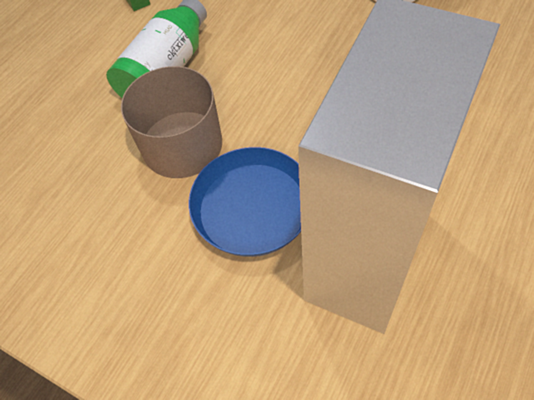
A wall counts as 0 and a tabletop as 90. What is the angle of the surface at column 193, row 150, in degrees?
1°
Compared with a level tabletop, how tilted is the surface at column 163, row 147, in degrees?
89°
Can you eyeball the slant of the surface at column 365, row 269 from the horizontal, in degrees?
90°
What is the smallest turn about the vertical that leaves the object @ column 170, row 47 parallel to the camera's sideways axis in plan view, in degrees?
63°
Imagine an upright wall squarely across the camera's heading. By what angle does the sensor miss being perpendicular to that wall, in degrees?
31°
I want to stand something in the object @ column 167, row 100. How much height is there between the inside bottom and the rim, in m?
0.06 m
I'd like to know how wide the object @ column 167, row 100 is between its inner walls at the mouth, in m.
0.08 m
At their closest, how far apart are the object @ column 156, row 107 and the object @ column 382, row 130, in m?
0.13 m
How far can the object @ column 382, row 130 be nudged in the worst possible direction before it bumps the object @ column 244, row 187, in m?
0.02 m
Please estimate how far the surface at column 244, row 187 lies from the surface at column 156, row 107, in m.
0.12 m
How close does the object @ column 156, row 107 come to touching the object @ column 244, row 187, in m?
0.01 m
